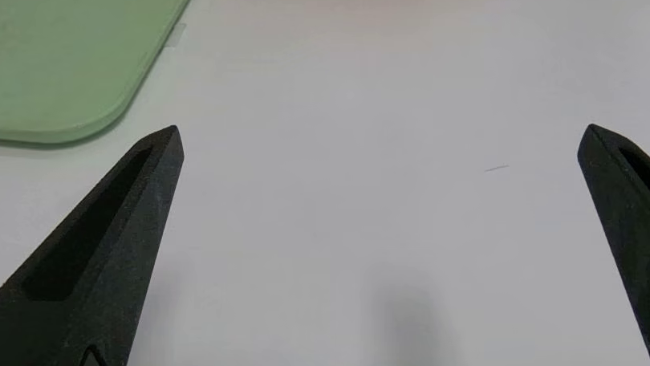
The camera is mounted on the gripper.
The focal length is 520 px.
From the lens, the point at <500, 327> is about 8.0 inches away.
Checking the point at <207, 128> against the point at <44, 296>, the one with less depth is the point at <44, 296>.
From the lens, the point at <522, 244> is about 9.2 inches away.
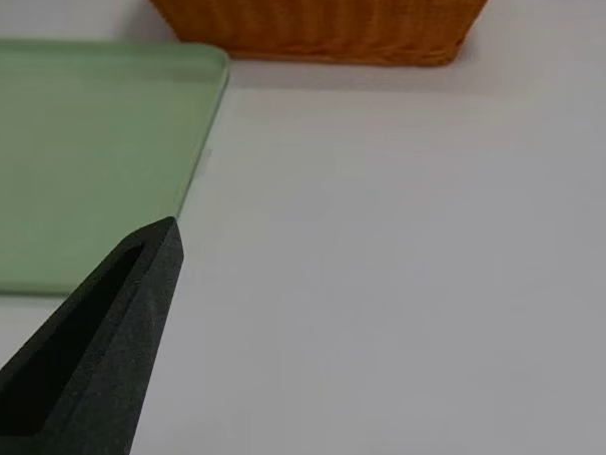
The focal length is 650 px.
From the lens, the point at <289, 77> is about 20.1 inches away.
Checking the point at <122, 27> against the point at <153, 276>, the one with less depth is the point at <153, 276>.
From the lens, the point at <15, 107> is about 19.1 inches away.
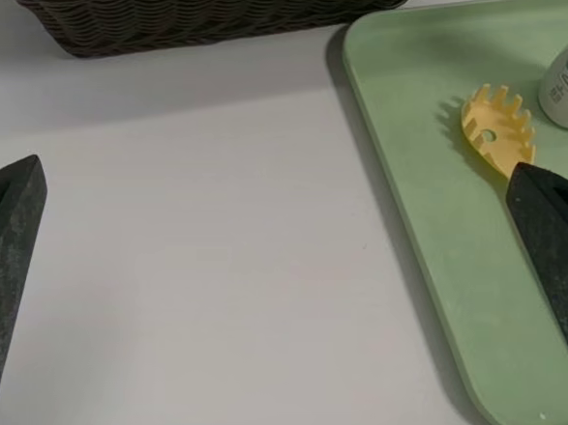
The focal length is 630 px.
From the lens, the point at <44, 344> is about 11.6 inches away.
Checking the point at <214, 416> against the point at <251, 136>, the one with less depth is the point at <214, 416>.
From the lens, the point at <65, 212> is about 12.9 inches away.
